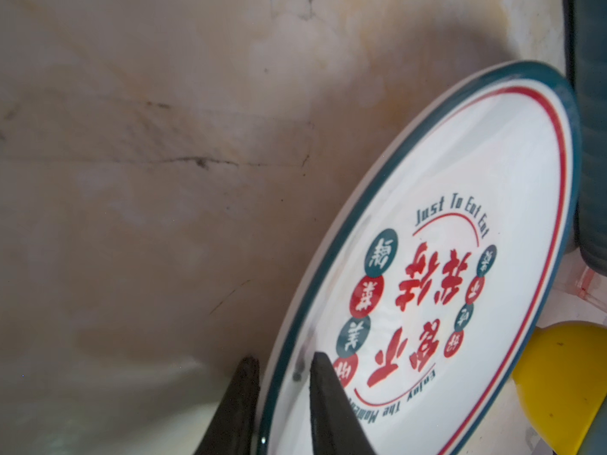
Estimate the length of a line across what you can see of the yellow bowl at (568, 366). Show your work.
Real span ≈ 9.4 cm
Edges: (536, 430), (592, 323)
Span in the image = √((592 - 536)² + (430 - 323)²) = 121 px
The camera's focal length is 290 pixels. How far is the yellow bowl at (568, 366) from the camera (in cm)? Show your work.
Depth = focal length × real span / span in the image = 290 × 9.4 / 121 = 22.5 cm
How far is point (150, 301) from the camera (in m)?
0.073
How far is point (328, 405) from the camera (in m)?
0.070
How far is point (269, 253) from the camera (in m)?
0.088
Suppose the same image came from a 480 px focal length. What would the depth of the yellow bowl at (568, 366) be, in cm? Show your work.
Depth = focal length × real span / span in the image = 480 × 9.4 / 121 = 37.3 cm
